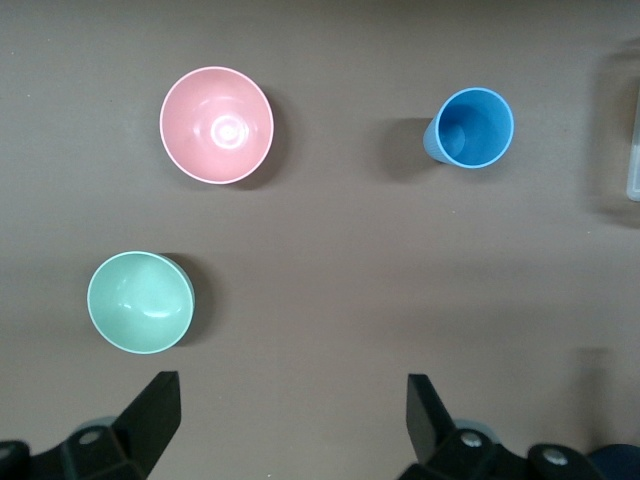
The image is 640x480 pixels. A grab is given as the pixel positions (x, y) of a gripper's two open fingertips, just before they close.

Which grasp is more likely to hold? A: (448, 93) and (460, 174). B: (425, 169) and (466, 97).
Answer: A

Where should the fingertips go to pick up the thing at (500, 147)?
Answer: [[451, 93], [477, 170]]

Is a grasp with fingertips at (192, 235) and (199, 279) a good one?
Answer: No

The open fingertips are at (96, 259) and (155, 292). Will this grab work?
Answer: Yes

